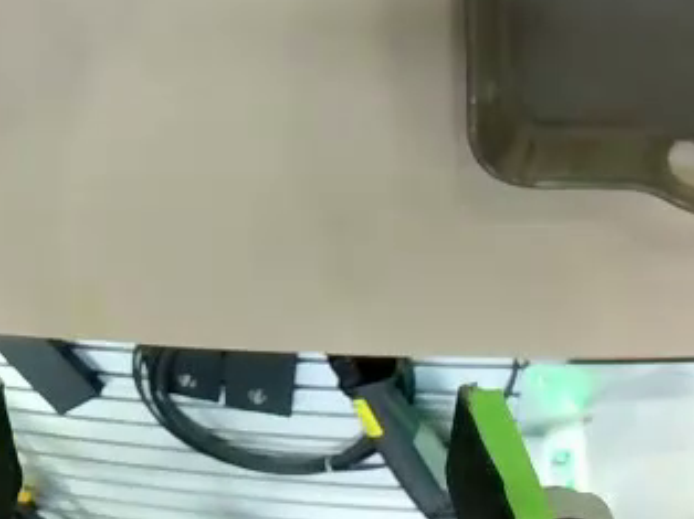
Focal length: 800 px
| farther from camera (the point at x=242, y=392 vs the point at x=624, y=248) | The point at x=242, y=392. |
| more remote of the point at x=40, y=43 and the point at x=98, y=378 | The point at x=98, y=378. |
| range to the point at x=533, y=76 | 37 cm. |
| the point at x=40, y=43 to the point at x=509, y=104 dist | 24 cm. |
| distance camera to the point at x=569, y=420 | 66 cm. |
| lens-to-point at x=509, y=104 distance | 38 cm. |
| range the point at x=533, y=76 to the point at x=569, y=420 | 37 cm. |
